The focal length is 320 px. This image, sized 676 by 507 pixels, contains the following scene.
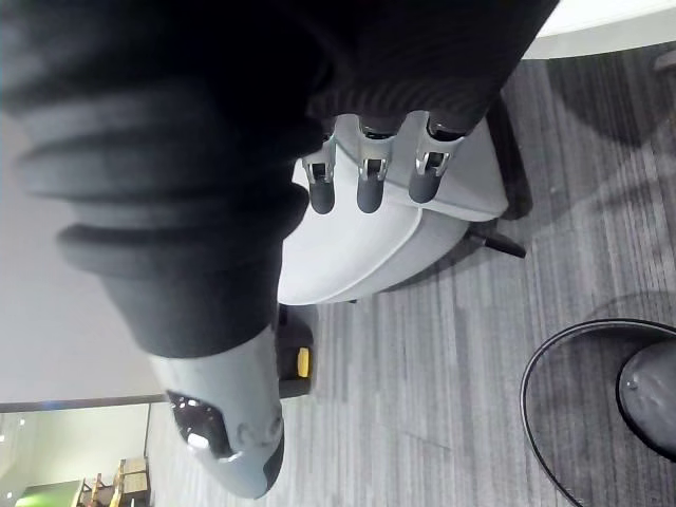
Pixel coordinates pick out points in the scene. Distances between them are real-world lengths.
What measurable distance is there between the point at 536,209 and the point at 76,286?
1618mm

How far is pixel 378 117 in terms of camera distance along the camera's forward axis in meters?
0.093

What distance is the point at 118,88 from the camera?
0.043 meters

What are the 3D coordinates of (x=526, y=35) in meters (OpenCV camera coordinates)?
(0.040, -0.047, 0.065)

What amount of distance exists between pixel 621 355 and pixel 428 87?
2.183 ft

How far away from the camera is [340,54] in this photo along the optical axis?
0.190 feet

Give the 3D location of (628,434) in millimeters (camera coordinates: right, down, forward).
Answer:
(476, 272, 500)

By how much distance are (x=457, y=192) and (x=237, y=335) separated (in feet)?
1.788

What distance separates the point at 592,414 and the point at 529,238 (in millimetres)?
344

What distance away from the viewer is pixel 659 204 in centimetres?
51.2

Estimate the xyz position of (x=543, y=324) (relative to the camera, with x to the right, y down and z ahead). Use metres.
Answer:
(0.423, 0.120, 0.635)

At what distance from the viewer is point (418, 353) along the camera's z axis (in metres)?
0.906

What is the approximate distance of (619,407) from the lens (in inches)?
20.26

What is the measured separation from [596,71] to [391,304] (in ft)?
2.389

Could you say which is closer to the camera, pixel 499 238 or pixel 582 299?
pixel 582 299

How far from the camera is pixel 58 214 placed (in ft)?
4.284

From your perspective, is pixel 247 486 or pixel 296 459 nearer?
pixel 247 486

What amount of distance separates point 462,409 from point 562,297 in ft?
1.132

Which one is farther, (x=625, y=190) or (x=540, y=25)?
(x=625, y=190)

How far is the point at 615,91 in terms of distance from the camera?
0.577 metres

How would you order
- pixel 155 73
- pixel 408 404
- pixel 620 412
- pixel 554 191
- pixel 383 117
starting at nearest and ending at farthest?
pixel 155 73
pixel 383 117
pixel 620 412
pixel 554 191
pixel 408 404

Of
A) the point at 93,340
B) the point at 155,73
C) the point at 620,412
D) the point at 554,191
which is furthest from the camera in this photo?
the point at 93,340

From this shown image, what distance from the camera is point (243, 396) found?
72 mm
